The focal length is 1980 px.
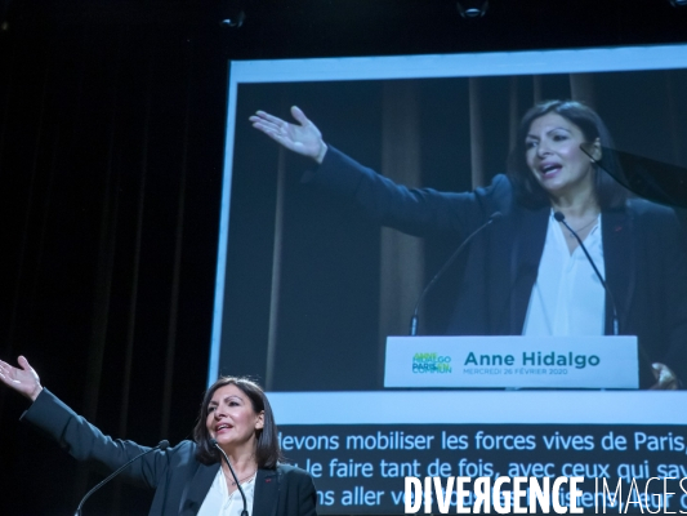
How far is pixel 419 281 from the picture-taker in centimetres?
845

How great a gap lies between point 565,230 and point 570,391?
2.85 feet

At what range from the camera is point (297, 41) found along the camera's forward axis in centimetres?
983

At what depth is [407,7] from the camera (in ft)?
32.0

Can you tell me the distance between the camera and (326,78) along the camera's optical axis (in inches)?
367

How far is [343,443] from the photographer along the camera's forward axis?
7.93m

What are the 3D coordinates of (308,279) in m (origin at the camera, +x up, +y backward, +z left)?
(-0.09, -8.65, 0.15)

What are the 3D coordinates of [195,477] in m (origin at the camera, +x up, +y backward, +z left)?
(-0.63, -5.72, 0.43)

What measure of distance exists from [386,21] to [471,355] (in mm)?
2349

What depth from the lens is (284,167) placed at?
905cm

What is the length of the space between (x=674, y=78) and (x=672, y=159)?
0.44 meters

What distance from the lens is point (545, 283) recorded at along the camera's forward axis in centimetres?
825

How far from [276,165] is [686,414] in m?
2.40

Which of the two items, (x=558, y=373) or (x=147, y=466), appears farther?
(x=558, y=373)

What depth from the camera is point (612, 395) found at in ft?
25.4

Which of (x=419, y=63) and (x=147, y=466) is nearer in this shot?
(x=147, y=466)

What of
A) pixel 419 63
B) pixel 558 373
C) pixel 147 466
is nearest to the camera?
pixel 147 466

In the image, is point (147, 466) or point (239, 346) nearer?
point (147, 466)

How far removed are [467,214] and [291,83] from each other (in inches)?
48.6

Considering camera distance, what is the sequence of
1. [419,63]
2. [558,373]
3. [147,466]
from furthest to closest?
[419,63], [558,373], [147,466]

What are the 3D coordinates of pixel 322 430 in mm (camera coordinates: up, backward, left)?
(-695, -8000, 83)

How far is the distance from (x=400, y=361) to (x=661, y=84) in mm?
1778

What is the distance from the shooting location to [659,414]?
764 cm
